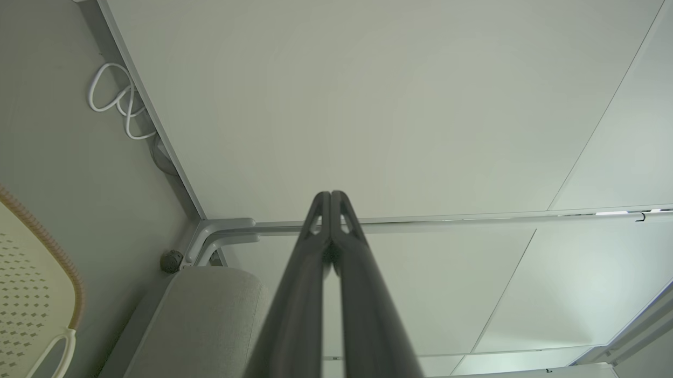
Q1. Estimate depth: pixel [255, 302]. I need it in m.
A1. 0.646 m from the camera.

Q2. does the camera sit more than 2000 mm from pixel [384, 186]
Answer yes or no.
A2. No.

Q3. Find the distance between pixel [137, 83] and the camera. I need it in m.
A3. It's roughly 0.597 m from the lens.

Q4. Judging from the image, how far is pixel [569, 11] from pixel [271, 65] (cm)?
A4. About 64.7 cm apart.

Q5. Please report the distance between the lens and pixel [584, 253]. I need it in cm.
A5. The depth is 93.9 cm.

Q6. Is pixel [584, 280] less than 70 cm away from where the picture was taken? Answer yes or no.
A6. No.

